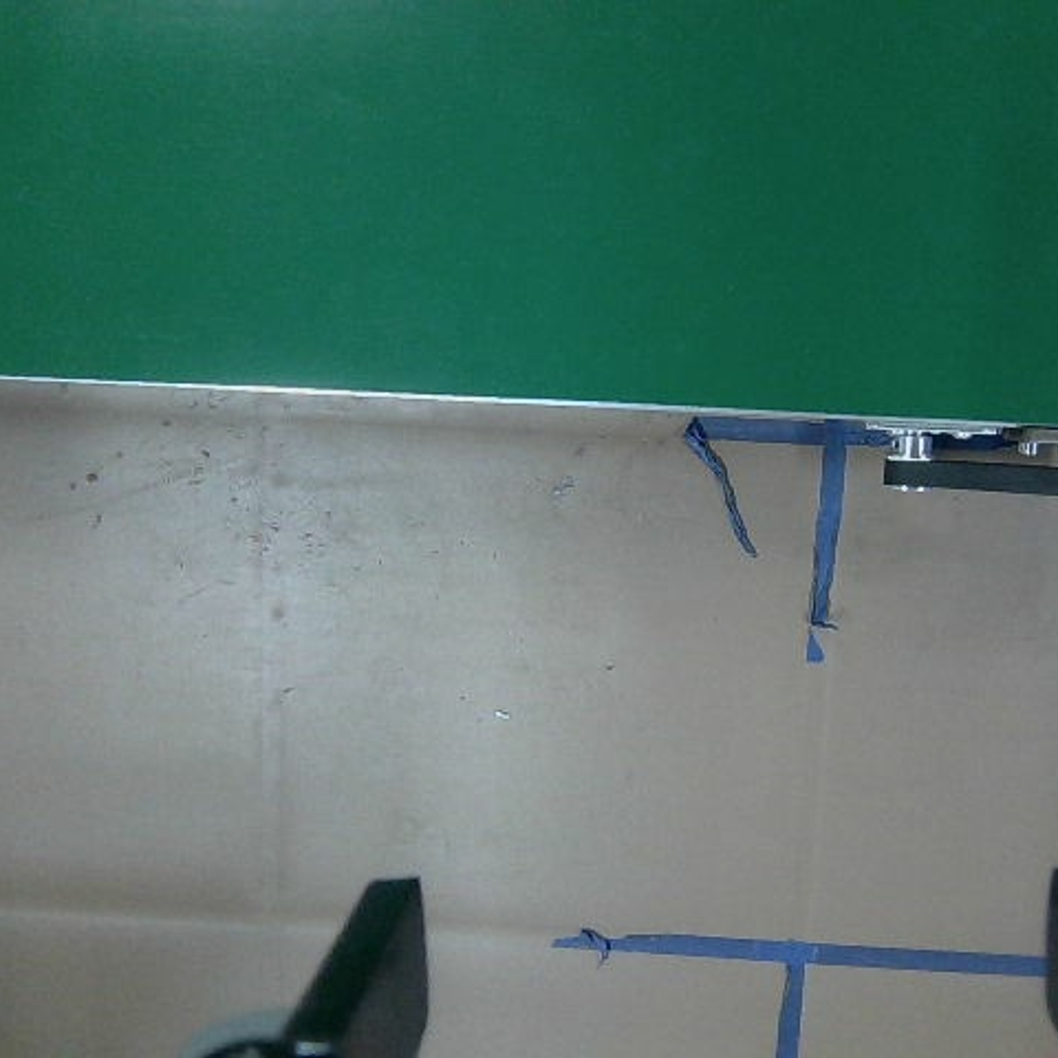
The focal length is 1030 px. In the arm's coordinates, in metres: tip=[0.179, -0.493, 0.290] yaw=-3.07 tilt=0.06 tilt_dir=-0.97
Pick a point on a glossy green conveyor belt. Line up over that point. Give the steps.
Glossy green conveyor belt: at (975, 210)
Going straight down, the gripper lands at: (706, 620)
Error right in the image ≈ 0.097 m
Error up in the image ≈ 0.156 m
Image right, in the arm's axes = (cos(yaw), sin(yaw)) = (cos(-3.07), sin(-3.07)) = (-0.997, -0.072)
Image up, in the arm's axes = (-sin(yaw), cos(yaw)) = (0.072, -0.997)
Move = error right × image right + error up × image up = 0.097 × (-0.997, -0.072) + 0.156 × (0.072, -0.997) = (-0.085, -0.163) m
New position = tip + move = (0.179, -0.493) + (-0.085, -0.163) = (0.094, -0.656) m
Length of the move = √((-0.085)² + (-0.163)²) = 0.184 m
Lined up before the move (within 0.02 m)? 0.184 ≥ 0.02, so no
